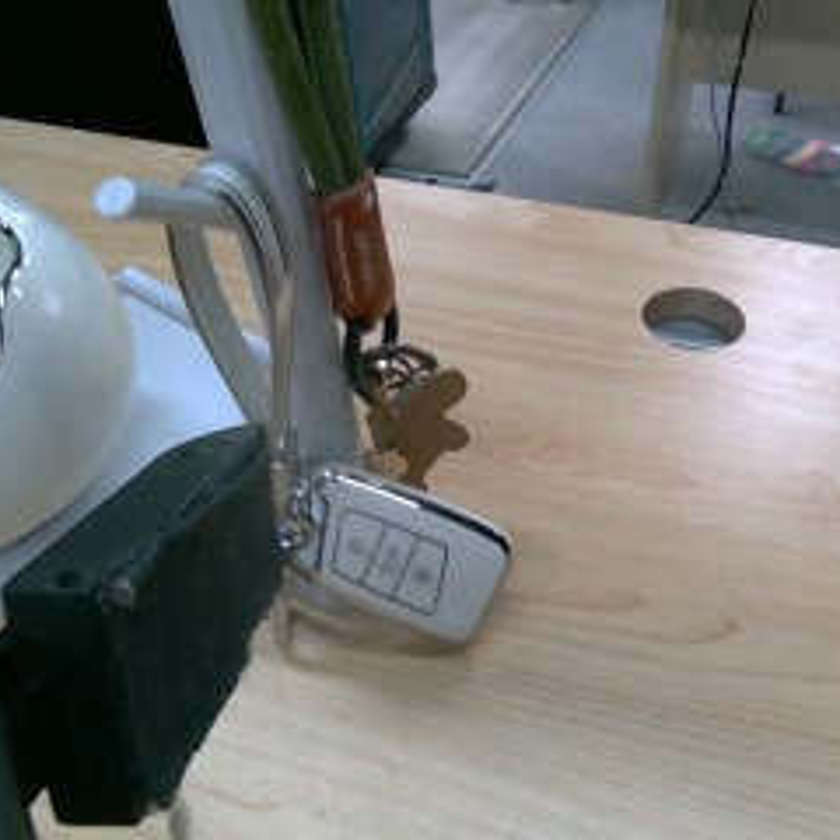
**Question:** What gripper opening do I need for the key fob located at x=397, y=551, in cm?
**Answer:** Best guess: 3.8 centimeters.

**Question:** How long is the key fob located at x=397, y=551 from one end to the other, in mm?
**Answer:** Around 63 millimeters, longest side.

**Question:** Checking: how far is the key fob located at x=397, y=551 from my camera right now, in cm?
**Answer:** I'd say 22.7 centimeters.

